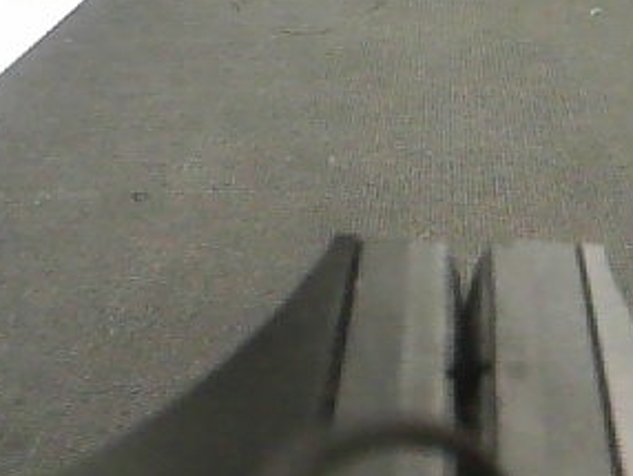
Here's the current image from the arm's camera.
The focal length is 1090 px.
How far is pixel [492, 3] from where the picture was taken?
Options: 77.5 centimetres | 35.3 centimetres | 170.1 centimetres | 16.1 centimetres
77.5 centimetres
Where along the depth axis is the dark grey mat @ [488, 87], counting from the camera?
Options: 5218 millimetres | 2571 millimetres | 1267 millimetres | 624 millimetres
624 millimetres
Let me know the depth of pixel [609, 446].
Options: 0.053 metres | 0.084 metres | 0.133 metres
0.084 metres
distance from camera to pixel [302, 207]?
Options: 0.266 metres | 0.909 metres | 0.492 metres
0.492 metres
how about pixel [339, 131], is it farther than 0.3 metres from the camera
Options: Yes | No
Yes
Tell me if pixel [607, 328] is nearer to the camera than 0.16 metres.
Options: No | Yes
Yes
